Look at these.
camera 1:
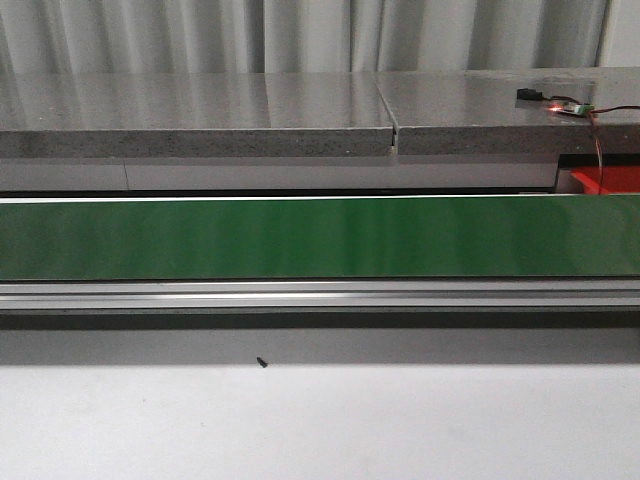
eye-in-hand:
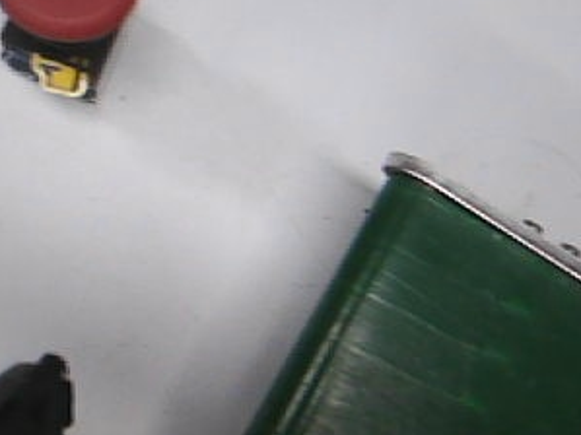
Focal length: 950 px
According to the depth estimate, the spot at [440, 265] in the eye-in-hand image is 262mm from the camera.
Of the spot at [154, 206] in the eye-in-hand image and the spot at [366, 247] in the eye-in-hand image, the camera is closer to the spot at [366, 247] in the eye-in-hand image.
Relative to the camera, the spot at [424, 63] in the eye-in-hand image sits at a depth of 339mm.
